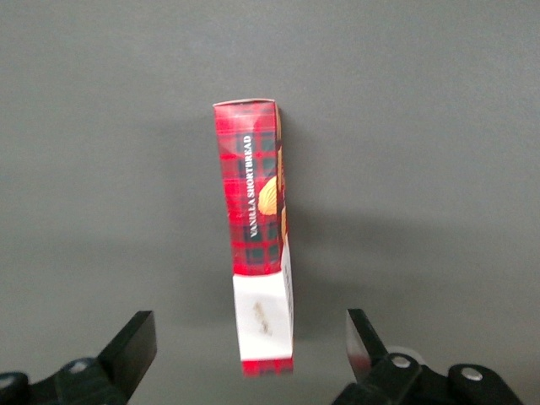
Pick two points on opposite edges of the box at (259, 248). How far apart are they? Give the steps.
Physical span ≈ 21.1 cm
Edges: (245, 100), (272, 372)
Span in pixels = √((272 − 245)² + (372 − 100)²) = 273 px
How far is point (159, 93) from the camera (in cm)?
30.3
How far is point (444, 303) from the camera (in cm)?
34.7
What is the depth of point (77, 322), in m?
0.362
